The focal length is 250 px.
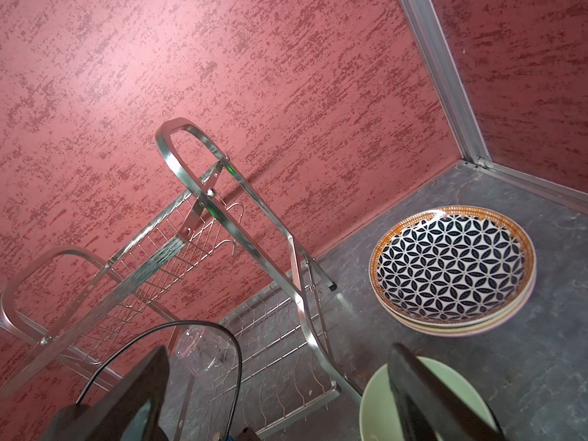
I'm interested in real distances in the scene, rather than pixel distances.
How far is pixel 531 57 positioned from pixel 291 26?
366mm

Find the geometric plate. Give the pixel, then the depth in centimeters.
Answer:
(448, 265), 40.5 centimeters

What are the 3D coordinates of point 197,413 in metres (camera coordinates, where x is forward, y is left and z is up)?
(0.529, 0.207, -0.383)

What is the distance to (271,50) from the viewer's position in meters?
0.474

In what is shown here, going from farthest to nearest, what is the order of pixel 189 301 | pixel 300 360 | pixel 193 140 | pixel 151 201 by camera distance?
pixel 189 301 → pixel 151 201 → pixel 193 140 → pixel 300 360

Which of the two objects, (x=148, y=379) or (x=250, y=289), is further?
(x=250, y=289)

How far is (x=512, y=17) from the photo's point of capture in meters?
0.356

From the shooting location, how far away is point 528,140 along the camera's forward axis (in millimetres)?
467

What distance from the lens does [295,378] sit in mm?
451

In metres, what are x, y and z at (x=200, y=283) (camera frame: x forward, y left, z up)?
(0.687, 0.262, -0.163)

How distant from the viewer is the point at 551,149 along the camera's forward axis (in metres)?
0.439

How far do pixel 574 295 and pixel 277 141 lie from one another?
19.15 inches

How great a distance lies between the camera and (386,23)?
48.8 cm

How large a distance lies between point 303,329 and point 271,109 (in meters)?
0.402

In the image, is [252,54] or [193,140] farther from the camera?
[193,140]

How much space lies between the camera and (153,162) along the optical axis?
0.529 metres

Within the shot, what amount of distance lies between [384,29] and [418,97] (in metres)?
0.147

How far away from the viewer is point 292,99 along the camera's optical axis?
1.692 ft
